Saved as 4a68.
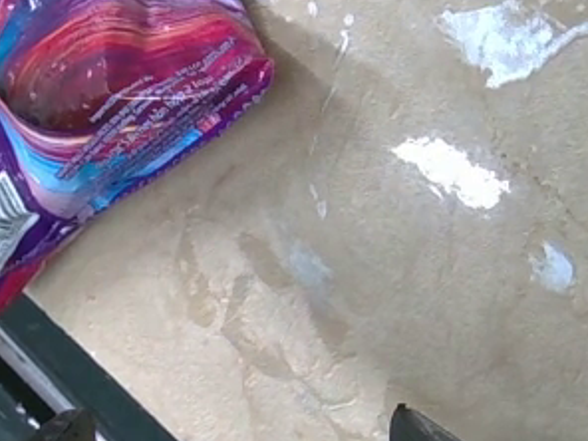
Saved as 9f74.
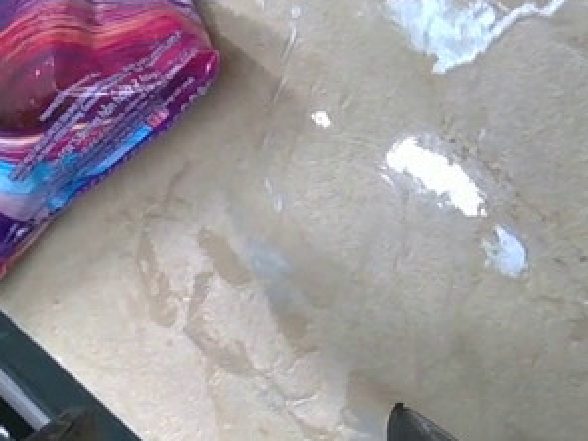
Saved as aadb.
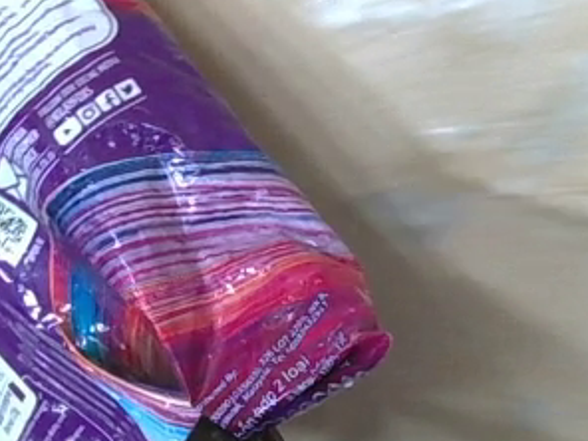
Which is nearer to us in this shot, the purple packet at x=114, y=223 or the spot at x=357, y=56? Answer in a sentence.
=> When the purple packet at x=114, y=223 and the spot at x=357, y=56 are compared by distance to the camera, the closer is the purple packet at x=114, y=223.
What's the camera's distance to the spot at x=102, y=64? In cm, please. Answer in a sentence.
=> From where the picture was taken, the spot at x=102, y=64 is about 14.0 cm away.
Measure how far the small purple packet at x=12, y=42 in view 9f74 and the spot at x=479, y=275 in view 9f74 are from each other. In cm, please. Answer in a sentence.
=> From the small purple packet at x=12, y=42 in view 9f74 to the spot at x=479, y=275 in view 9f74 it is 11.8 cm.
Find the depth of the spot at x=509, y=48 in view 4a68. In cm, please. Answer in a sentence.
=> The depth of the spot at x=509, y=48 in view 4a68 is 16.7 cm.
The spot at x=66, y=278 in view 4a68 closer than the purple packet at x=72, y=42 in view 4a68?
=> No
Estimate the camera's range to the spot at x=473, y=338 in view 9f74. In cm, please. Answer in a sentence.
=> The distance between the lens and the spot at x=473, y=338 in view 9f74 is 17.0 cm.
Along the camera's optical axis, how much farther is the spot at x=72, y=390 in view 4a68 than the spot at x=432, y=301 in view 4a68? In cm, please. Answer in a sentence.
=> The spot at x=72, y=390 in view 4a68 is more remote from the camera than the spot at x=432, y=301 in view 4a68 by 7.4 cm.
